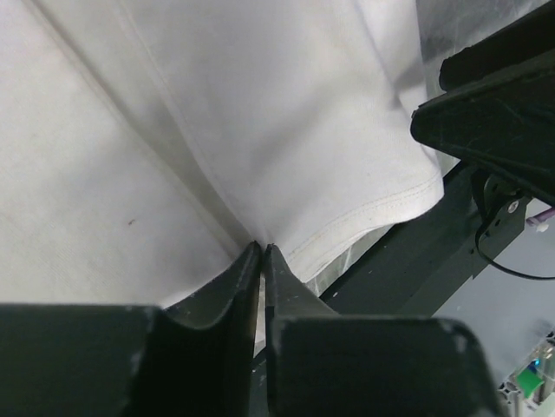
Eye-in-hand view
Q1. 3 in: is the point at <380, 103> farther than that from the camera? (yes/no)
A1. Yes.

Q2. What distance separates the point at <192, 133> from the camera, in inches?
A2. 4.7 in.

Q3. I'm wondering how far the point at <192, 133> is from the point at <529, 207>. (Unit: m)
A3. 0.303 m.

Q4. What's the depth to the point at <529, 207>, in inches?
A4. 11.5 in.

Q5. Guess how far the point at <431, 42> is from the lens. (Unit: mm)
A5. 156 mm.

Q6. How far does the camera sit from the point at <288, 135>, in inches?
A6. 5.4 in.

